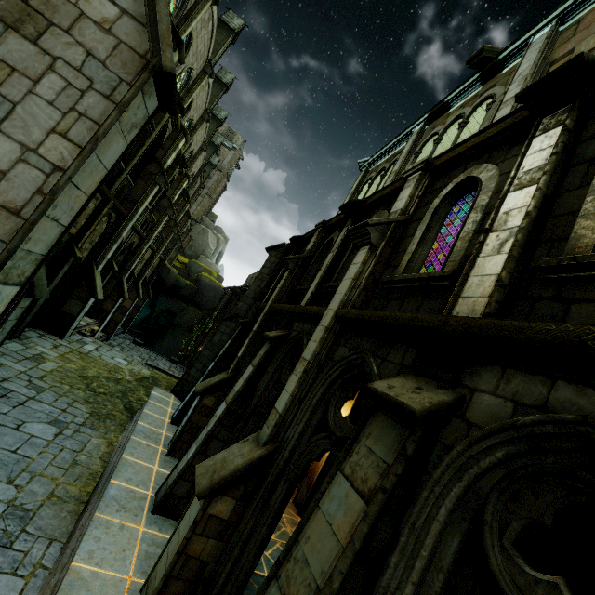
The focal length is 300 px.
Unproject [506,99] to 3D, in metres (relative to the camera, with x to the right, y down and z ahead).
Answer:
(4.97, -4.71, 7.09)

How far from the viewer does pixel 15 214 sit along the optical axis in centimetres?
406

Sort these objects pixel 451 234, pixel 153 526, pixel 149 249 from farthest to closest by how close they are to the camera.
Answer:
pixel 149 249, pixel 451 234, pixel 153 526

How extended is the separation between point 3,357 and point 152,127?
9.24 metres

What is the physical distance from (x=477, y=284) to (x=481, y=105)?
27.1 ft

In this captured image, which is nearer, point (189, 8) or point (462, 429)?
point (462, 429)

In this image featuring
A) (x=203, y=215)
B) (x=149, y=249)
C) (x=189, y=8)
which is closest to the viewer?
(x=189, y=8)

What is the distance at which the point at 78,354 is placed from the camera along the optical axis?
1347 cm

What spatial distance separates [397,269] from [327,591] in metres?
4.26

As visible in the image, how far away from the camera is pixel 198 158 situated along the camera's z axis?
33562 mm

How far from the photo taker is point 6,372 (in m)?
9.13

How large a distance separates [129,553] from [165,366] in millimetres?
24393

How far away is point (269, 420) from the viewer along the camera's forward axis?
5.20m

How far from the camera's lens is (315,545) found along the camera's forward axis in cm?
262

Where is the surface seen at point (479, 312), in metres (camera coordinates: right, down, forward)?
(1.85, 0.16, 3.02)

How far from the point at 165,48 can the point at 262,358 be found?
5998mm

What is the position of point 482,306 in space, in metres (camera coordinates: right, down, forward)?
(1.89, 0.09, 3.03)

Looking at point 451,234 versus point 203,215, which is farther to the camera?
point 203,215

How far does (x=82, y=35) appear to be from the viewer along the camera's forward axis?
14.1 ft

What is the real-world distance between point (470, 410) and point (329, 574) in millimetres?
1732

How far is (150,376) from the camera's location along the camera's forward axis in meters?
15.9

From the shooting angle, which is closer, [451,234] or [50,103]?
[50,103]

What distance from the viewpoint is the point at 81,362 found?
12867 mm
